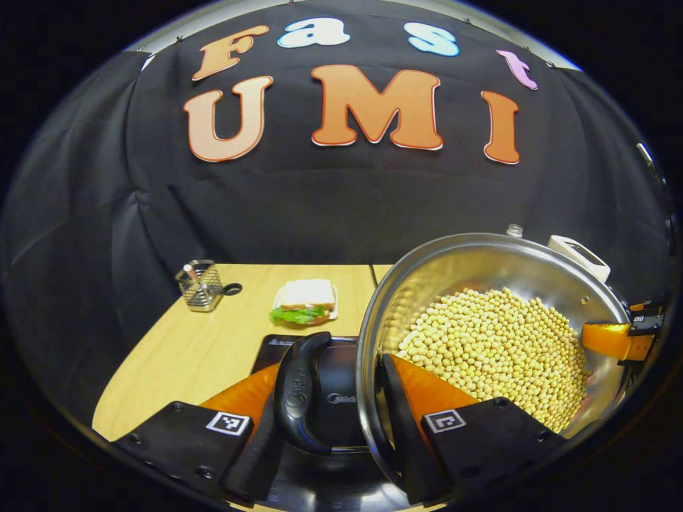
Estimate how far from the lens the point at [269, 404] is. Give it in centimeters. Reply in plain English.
7 centimeters, roughly.
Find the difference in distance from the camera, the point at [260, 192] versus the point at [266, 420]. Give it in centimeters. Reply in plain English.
52 centimeters more distance.
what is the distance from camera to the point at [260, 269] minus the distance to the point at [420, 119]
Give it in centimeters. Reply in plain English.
Looks like 22 centimeters.
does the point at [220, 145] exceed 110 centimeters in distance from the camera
No
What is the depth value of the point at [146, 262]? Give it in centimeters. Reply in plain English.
57 centimeters.
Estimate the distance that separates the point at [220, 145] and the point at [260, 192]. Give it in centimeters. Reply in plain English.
My estimate is 21 centimeters.
